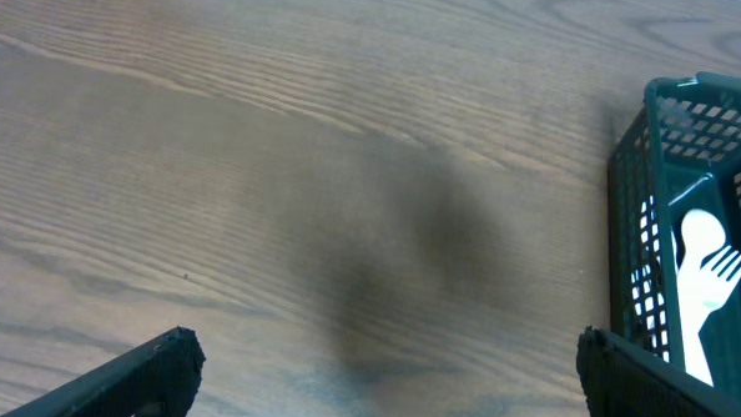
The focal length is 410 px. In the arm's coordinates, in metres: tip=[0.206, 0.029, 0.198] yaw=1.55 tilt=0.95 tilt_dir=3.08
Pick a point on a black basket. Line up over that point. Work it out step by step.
Black basket: at (697, 155)
Where the gripper would land: (368, 398)
Error right in the image: about 0.291 m
Error up in the image: about 0.199 m
Image right, in the arm's axes = (cos(yaw), sin(yaw)) = (cos(1.55), sin(1.55)) = (0.021, 1.000)
Image up, in the arm's axes = (-sin(yaw), cos(yaw)) = (-1.000, 0.021)
Move = error right * image right + error up * image up = 0.291 * (0.021, 1.000) + 0.199 * (-1.000, 0.021) = (-0.193, 0.295) m
Target = tip + move = (0.206, 0.029) + (-0.193, 0.295) = (0.013, 0.324) m
Distance to move = sqrt((-0.193)^2 + 0.295^2) = 0.353 m
Already lined up (within 0.02 m)? 0.353 >= 0.02, so no
